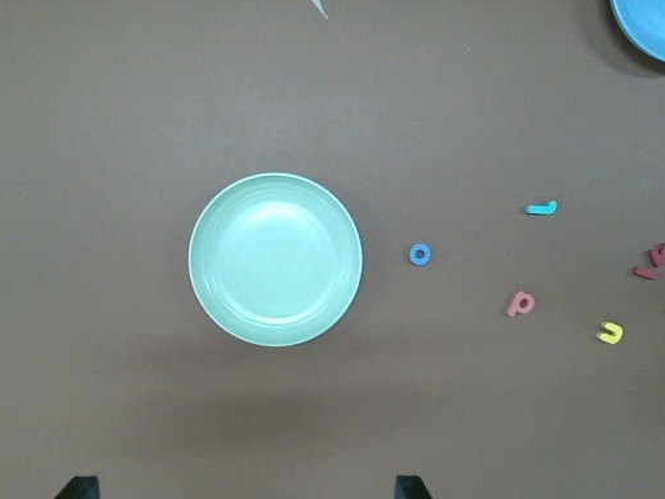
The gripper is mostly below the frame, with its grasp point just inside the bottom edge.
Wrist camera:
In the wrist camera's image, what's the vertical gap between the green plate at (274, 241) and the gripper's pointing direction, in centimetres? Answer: up: 9.1cm
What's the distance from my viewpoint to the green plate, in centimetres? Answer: 58.1cm
